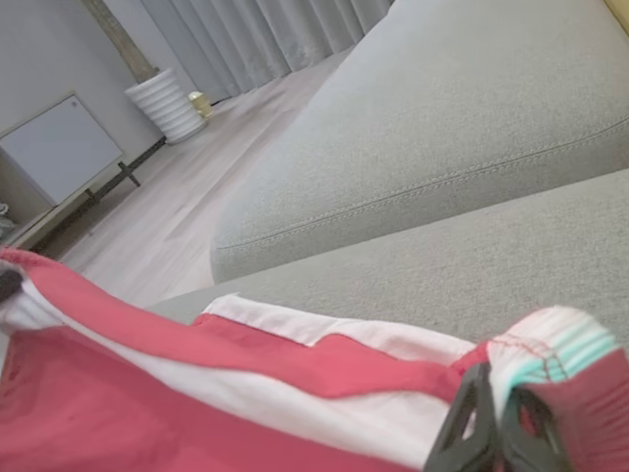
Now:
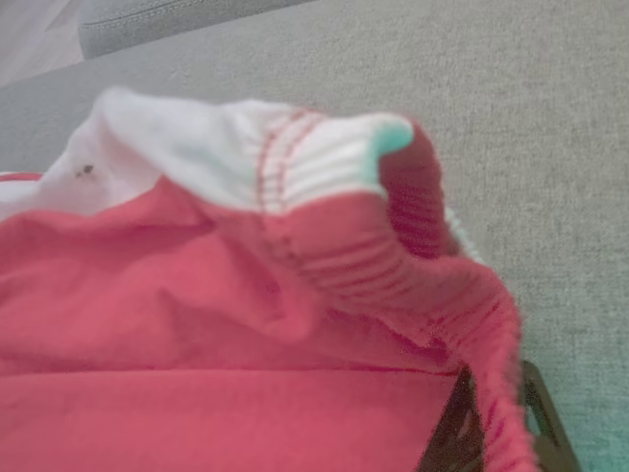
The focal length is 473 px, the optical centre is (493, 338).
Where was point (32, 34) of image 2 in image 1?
[151, 245]
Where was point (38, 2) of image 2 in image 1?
[158, 219]
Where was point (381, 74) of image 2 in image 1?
[487, 295]
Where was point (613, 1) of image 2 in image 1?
out of view
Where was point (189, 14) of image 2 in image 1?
[303, 238]
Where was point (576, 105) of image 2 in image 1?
out of view
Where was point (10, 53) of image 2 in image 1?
[132, 261]
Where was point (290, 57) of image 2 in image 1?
[407, 283]
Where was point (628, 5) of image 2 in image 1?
out of view
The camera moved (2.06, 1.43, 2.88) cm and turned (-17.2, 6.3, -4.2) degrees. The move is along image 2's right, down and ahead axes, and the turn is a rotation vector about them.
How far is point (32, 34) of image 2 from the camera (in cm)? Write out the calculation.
Match in image 1: (151, 245)
Lens distortion: too large to triangulate
Depth ≈ 134.6 cm
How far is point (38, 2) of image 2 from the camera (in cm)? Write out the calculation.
Match in image 1: (158, 219)
Lens distortion: too large to triangulate
Depth ≈ 147.3 cm
